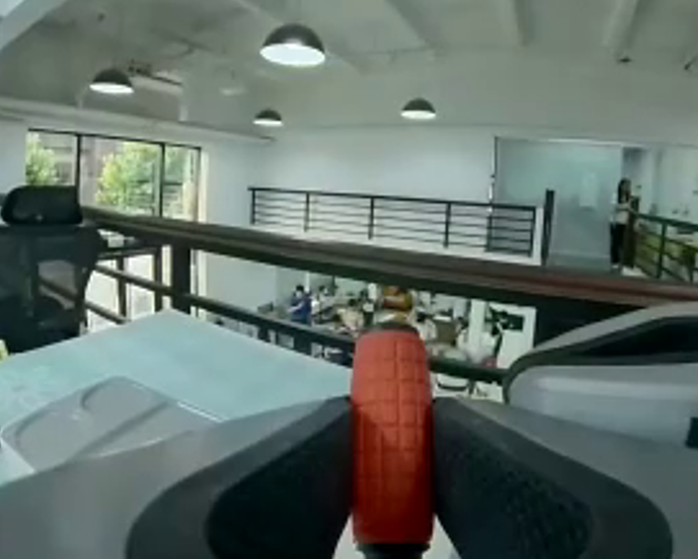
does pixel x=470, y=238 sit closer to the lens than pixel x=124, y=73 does no
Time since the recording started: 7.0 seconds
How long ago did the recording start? The recording started 7.0 seconds ago.
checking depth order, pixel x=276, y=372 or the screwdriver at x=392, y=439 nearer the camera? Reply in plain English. Going with the screwdriver at x=392, y=439.
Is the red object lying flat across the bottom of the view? No, it's upright.
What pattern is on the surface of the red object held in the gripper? A grid of grooves
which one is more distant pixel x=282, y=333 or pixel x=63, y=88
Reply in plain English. I'd go with pixel x=63, y=88.
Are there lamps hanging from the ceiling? Yes, several dark dome-shaped lamps hang from the ceiling.
